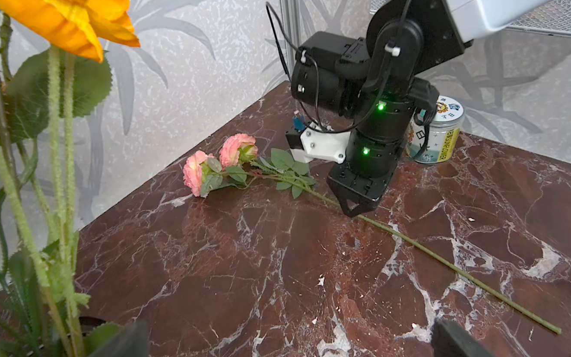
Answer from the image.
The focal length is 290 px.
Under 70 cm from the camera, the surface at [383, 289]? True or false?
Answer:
True.
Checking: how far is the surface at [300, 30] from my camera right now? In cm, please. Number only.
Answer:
76.9
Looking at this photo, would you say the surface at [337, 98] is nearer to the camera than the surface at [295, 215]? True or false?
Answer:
True.
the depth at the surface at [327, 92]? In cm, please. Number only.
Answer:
29.9
